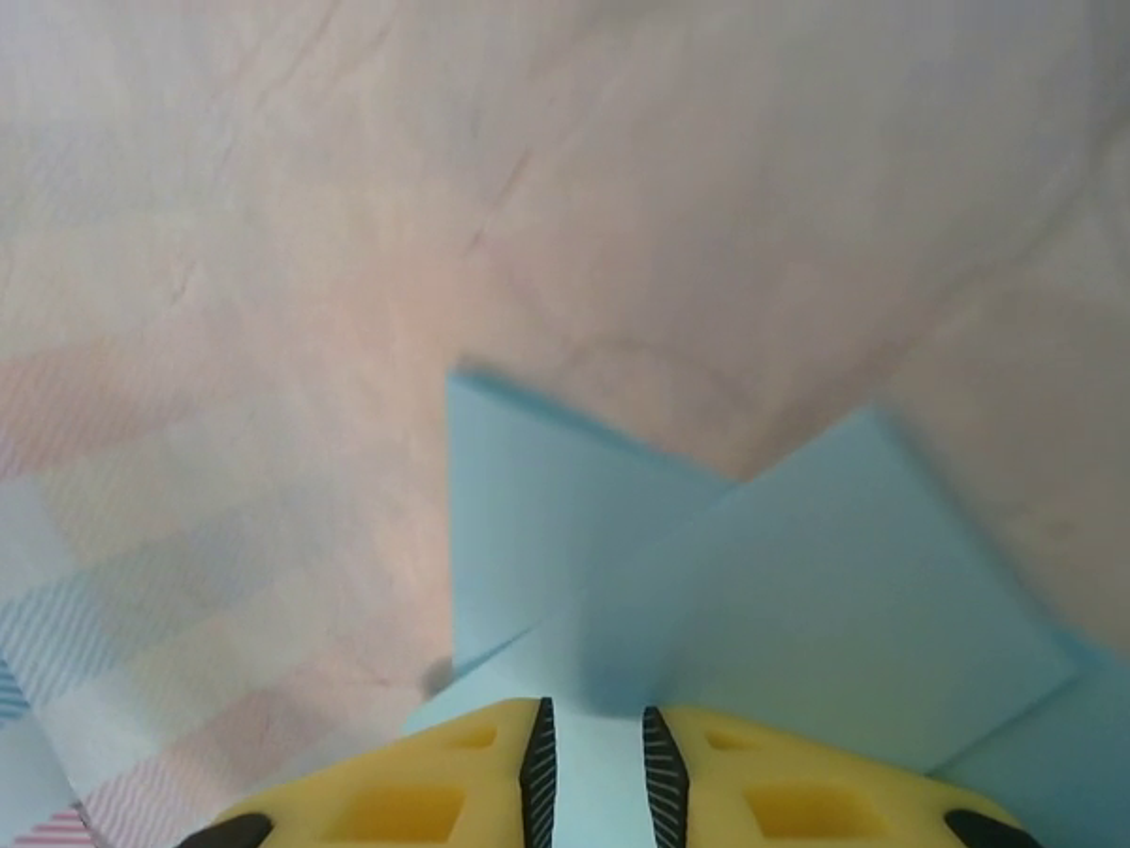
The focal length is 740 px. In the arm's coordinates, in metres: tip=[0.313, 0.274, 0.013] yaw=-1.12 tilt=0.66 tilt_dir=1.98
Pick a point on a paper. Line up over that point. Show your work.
Paper: at (554, 498)
Going straight down, the gripper lands at: (629, 711)
Error right in the image ~ -0.010 m
Error up in the image ~ 0.028 m
Image right, in the arm's axes = (cos(yaw), sin(yaw)) = (cos(-1.12), sin(-1.12)) = (0.436, -0.900)
Image up, in the arm's axes = (-sin(yaw), cos(yaw)) = (0.900, 0.436)
Move = error right * image right + error up * image up = -0.010 * (0.436, -0.900) + 0.028 * (0.900, 0.436) = (0.021, 0.021) m
Goal = tip + move = (0.313, 0.274) + (0.021, 0.021) = (0.334, 0.295) m
Length of the move = sqrt(0.021**2 + 0.021**2) = 0.030 m
Lined up before moving (within 0.02 m)? 0.030 >= 0.02, so no
